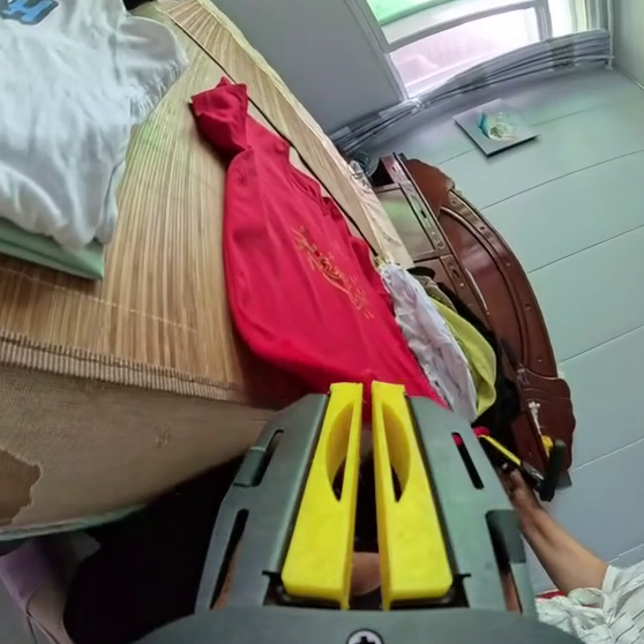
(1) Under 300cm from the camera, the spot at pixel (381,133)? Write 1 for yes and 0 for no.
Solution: 1
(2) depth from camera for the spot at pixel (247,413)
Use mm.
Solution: 237mm
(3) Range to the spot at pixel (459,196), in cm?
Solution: 202.7cm
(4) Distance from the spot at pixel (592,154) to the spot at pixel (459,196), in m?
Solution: 1.067m
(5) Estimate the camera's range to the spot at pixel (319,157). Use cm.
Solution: 117.4cm
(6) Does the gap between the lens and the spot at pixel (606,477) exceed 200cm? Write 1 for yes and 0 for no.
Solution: 0
